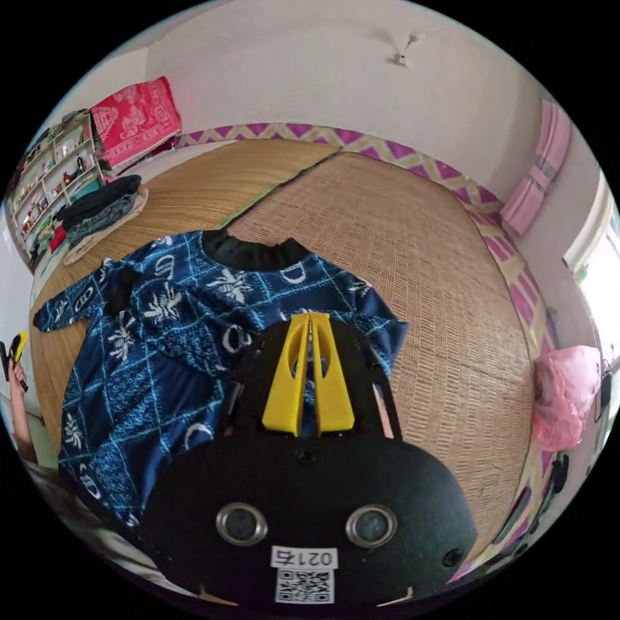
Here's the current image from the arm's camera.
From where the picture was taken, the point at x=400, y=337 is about 29 centimetres away.
